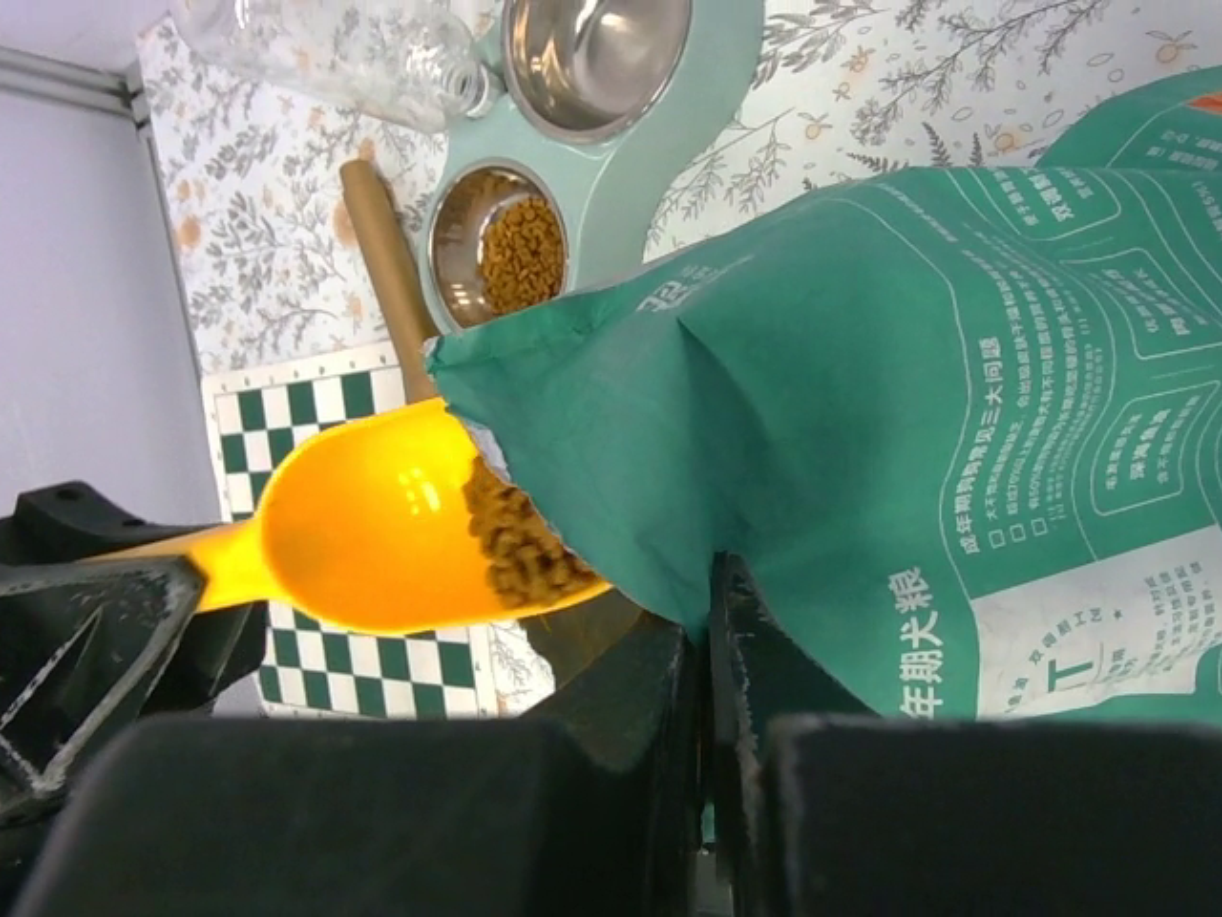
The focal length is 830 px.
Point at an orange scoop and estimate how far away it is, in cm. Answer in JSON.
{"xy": [352, 549], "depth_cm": 22.5}
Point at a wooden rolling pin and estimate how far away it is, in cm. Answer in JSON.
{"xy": [392, 272], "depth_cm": 60.4}
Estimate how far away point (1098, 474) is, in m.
0.17
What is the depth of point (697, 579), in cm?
12.8
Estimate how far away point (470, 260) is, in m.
0.56
